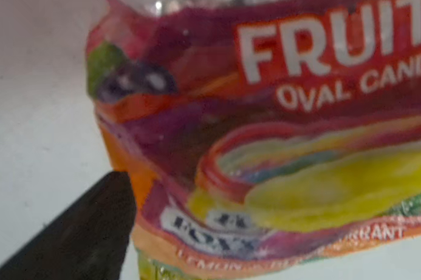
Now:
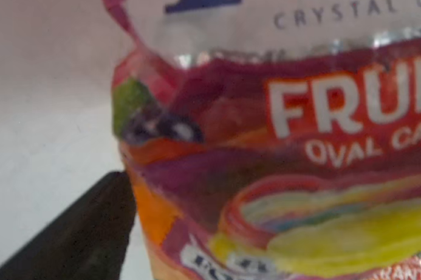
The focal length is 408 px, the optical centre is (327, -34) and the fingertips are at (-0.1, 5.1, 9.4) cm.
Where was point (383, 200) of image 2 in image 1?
[356, 148]
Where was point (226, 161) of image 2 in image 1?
[200, 112]
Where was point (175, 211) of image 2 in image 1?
[153, 172]
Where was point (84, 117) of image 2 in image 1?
[60, 91]
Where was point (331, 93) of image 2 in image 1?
[299, 35]
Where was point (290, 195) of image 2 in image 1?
[264, 143]
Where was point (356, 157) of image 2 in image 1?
[326, 101]
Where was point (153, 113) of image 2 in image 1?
[126, 69]
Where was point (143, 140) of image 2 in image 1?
[117, 97]
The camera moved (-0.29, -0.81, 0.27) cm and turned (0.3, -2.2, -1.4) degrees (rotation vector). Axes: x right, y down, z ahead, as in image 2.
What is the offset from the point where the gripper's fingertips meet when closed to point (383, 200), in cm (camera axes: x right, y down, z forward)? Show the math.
Same point in image 1: (356, 148)
Lens distortion: small
Corrected for the turn = (356, 148) rotated by (-0.3, 2.2, 1.4) degrees = (367, 152)
Parallax in y = 152 − 200 = -48 px
Pixels from centre = 152 − (-34) = 186 px
Depth = (focal length × move down − pixels from centre × move ahead) / parallax = (408 × (-0.81) − 186 × 0.27) / (-48) = (-330.48 − 50.22) / (-48) = -380.7 / (-48) = 7.9 cm
Right of the camera ≈ 1.1 cm
Down from the camera ≈ 4.3 cm
From the fingertips = (right, down, depth) − fingertips = (1.1, 4.3, 7.9) − (-0.1, 5.1, 9.4) = (1.2, -0.8, -1.5) cm
Between the fingers? maybe
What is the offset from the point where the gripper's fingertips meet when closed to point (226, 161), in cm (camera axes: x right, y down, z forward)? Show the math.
Same point in image 1: (200, 112)
Lens distortion: small
Corrected for the turn = (200, 112) rotated by (-0.3, 2.2, 1.4) degrees = (213, 110)
Parallax in y = 110 − 161 = -51 px
Pixels from centre = 110 − (-34) = 144 px
Depth = (focal length × move down − pixels from centre × move ahead) / parallax = (408 × (-0.81) − 144 × 0.27) / (-51) = (-330.48 − 38.88) / (-51) = -369.36 / (-51) = 7.2 cm
Right of the camera ≈ -1.8 cm
Down from the camera ≈ 3.2 cm
From the fingertips = (right, down, depth) − fingertips = (-1.8, 3.2, 7.2) − (-0.1, 5.1, 9.4) = (-1.7, -1.9, -2.2) cm
Between the fingers? no
